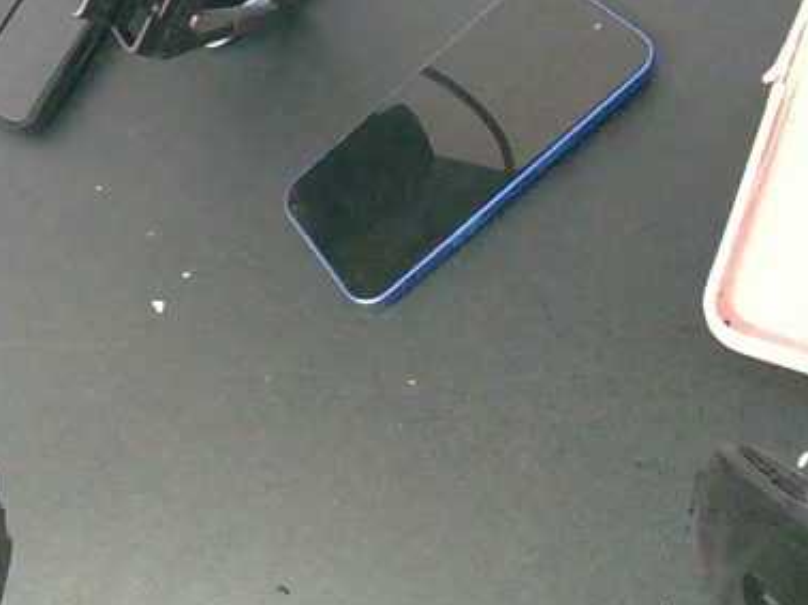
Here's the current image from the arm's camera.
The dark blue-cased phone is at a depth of 12.8 inches.
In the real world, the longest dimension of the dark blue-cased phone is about 5.8 inches.
